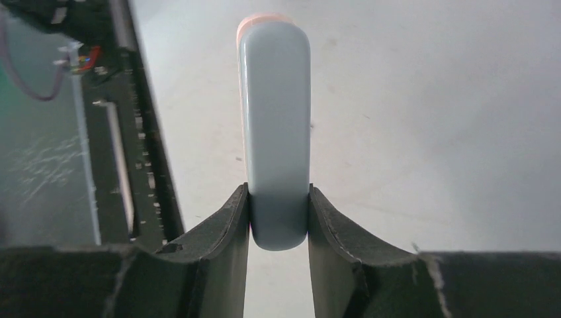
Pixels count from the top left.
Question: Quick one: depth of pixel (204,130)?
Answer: Around 15.1in.

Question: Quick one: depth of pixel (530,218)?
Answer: Around 9.1in.

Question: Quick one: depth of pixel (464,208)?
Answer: Around 9.9in.

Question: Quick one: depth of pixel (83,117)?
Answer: Around 19.3in.

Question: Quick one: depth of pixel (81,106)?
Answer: Around 19.6in.

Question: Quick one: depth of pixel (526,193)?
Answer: Around 9.3in.

